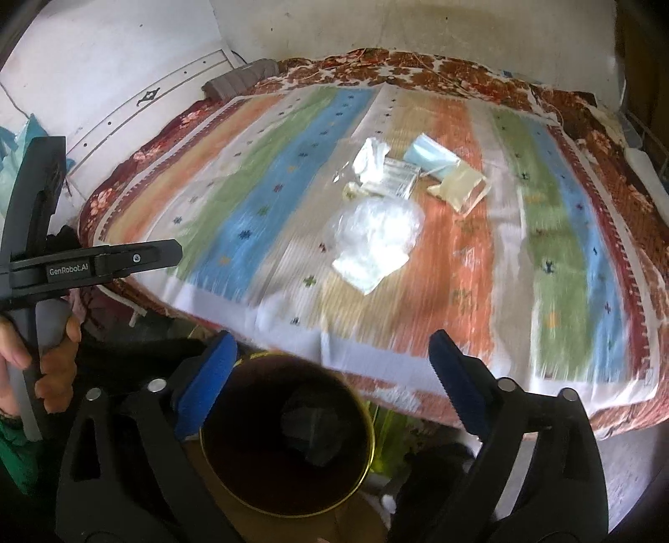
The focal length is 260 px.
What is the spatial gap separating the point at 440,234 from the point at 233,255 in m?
0.311

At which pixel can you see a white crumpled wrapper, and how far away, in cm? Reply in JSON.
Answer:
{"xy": [370, 161], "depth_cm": 38.8}

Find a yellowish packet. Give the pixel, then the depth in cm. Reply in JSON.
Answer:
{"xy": [460, 185], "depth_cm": 32.9}

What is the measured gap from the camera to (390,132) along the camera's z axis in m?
0.522

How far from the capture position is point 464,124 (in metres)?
0.532

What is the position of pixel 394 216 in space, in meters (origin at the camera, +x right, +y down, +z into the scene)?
(0.073, -0.056, 0.291)

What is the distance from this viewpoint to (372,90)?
716mm

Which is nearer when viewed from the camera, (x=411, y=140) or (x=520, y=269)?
(x=520, y=269)

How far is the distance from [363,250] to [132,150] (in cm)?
114.3

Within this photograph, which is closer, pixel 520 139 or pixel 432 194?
pixel 432 194

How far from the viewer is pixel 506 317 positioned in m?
0.260

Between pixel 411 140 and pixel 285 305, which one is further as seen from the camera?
pixel 411 140

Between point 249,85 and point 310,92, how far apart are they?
1.500 feet

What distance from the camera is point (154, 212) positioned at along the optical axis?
0.496m

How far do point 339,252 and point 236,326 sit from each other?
0.173m

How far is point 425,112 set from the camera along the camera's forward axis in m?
0.574

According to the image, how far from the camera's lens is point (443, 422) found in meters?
0.277

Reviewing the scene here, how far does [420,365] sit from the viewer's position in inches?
10.04

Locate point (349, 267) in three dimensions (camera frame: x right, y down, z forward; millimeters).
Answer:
(22, 4, 320)
